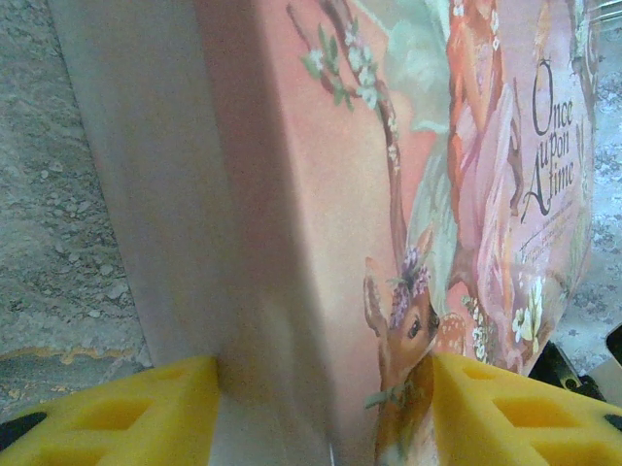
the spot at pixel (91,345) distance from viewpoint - 11.4 centimetres.
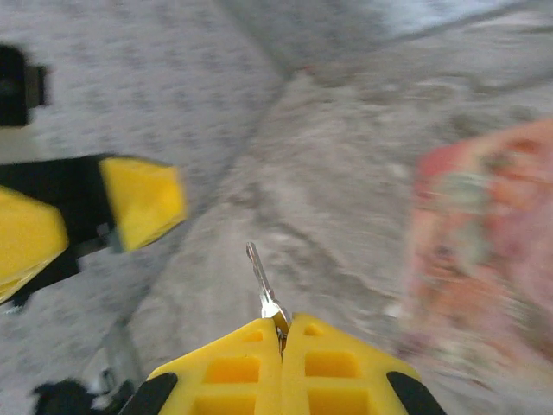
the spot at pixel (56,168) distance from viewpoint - 19.2 centimetres.
